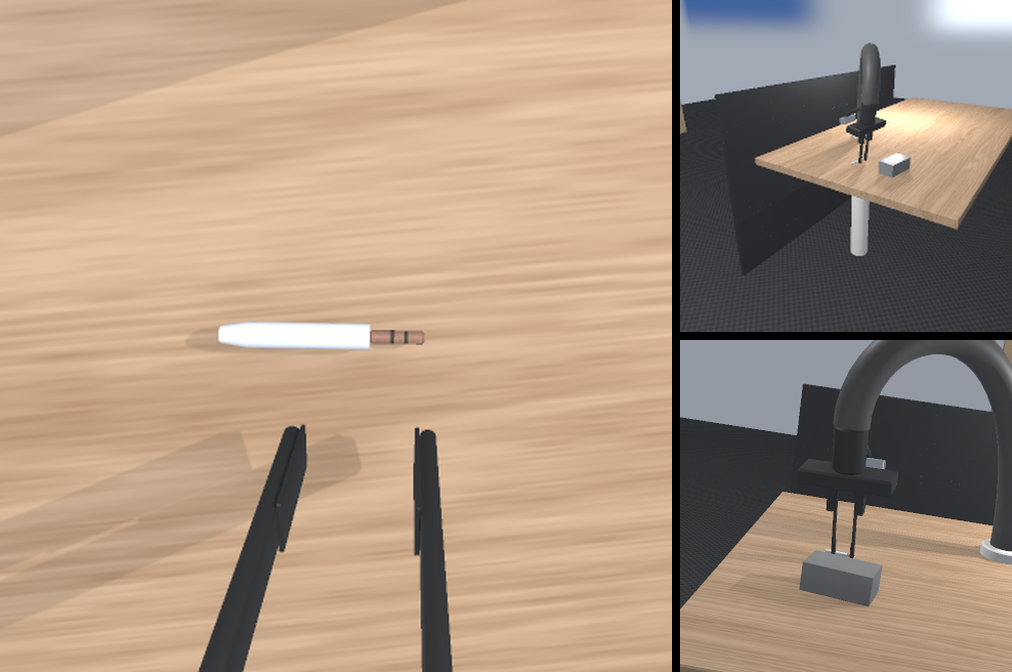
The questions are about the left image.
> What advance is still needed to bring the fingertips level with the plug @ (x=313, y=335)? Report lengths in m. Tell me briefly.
Around 0.007 m forward.
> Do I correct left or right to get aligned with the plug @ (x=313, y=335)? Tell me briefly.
My answer: left.
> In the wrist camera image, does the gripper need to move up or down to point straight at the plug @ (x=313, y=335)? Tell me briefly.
Should be up.
